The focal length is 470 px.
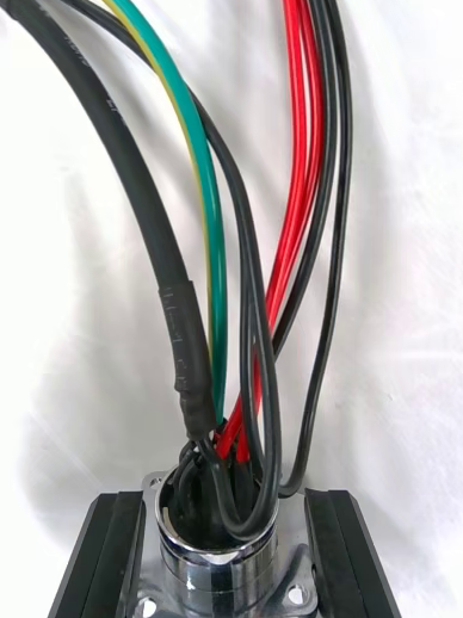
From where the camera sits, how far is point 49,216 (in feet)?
0.324

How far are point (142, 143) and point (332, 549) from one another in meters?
0.089

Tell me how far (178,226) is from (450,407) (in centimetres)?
6.9

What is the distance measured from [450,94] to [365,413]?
0.218ft

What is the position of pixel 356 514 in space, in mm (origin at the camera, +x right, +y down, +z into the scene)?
(26, 42, 97)

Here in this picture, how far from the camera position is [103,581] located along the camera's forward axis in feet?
0.272

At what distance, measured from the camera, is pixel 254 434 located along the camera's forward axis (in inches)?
3.71

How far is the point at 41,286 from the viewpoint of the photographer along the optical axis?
101mm

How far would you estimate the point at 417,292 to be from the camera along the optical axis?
0.312ft

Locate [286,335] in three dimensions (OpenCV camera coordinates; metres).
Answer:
(0.011, 0.005, 0.095)

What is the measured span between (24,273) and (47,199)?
17 millimetres

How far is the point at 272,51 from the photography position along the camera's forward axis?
9.1cm

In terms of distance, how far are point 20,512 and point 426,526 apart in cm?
9.1

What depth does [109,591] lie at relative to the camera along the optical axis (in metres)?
0.081

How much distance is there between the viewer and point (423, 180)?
0.092 meters

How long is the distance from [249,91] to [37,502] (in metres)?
0.102

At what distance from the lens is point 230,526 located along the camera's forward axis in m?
0.086

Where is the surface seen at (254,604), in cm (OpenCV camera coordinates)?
(0.4, 5.4, 8.6)
